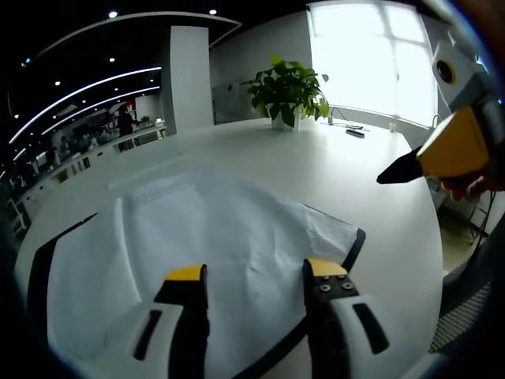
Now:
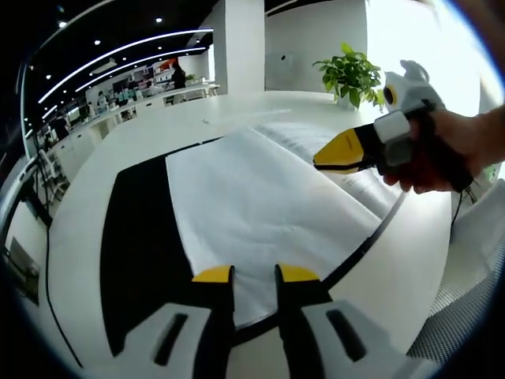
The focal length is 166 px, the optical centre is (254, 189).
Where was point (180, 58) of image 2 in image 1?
[137, 99]
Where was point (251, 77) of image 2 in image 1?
[199, 114]
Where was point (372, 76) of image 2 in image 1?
[306, 85]
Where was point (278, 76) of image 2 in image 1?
[227, 108]
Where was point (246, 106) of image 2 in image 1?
[157, 155]
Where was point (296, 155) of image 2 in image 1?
[128, 246]
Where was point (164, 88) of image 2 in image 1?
[120, 132]
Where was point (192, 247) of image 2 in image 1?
out of view
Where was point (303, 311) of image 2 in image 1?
on the gripper
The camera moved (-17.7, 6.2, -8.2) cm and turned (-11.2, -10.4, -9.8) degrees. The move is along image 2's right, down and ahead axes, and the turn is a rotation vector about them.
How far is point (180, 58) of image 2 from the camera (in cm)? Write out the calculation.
In image 1: (137, 99)
Lens distortion: too large to triangulate
Depth by eye ≈ 409.1 cm
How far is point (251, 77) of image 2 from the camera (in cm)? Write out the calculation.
In image 1: (199, 114)
Lens distortion: too large to triangulate
Depth by eye ≈ 243.2 cm
